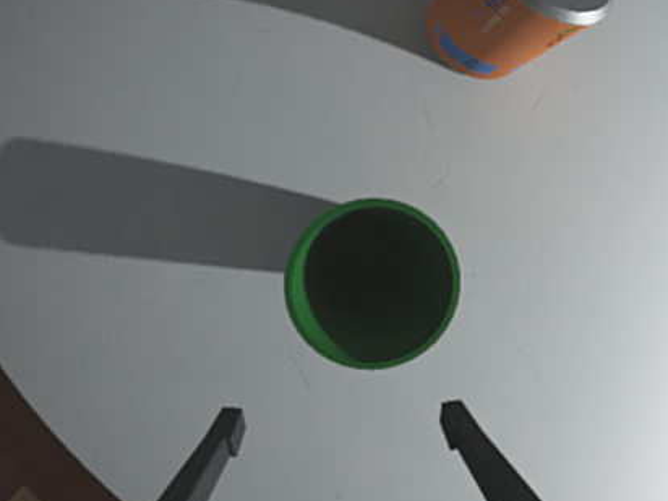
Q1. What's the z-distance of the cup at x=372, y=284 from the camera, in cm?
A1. 22.5cm

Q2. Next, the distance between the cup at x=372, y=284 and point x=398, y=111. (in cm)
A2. 11.1cm

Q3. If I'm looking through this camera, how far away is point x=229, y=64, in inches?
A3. 8.8in

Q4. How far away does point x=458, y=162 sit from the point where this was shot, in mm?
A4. 230mm

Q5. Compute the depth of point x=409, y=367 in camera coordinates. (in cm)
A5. 25.4cm

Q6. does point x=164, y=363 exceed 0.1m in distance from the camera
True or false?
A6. True

